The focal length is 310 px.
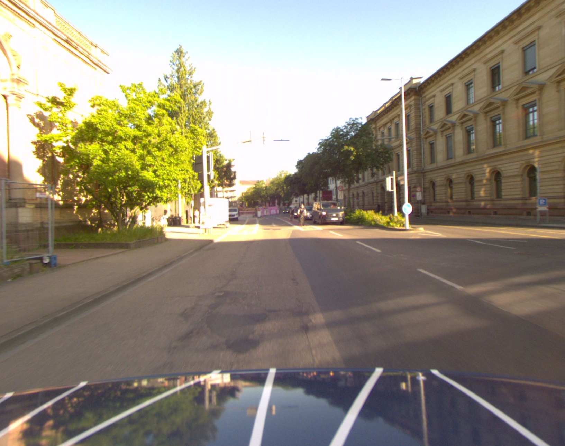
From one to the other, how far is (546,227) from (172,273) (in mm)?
22402

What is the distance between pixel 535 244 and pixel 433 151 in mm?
30189

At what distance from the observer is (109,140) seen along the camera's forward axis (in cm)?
1191

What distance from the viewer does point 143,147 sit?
44.7 feet

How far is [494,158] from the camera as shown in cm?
2844

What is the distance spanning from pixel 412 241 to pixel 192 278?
9.60 meters

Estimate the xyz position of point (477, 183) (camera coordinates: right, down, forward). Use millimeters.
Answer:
(18612, -3861, 30626)

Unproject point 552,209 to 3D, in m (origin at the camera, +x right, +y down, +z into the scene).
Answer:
(19.14, -1.00, 23.06)

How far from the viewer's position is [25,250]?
37.3 feet

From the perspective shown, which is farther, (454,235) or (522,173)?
(522,173)

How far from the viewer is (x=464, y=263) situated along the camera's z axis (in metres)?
8.52

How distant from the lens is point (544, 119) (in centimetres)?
2355

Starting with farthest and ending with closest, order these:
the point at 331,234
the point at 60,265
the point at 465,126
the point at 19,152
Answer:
the point at 465,126, the point at 331,234, the point at 19,152, the point at 60,265

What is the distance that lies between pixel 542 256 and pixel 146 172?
14218mm

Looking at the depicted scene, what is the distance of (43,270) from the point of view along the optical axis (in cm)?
778

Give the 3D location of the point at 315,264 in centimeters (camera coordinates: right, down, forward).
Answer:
(93, 119, 914)

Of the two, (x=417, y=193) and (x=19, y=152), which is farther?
(x=417, y=193)

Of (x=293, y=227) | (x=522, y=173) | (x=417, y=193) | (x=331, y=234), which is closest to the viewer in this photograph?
(x=331, y=234)

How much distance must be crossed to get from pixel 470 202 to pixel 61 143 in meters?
34.4

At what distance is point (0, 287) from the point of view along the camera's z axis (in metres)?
6.52

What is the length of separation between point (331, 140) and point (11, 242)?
26357mm

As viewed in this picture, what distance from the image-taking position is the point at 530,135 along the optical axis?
999 inches

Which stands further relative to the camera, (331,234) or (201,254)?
(331,234)
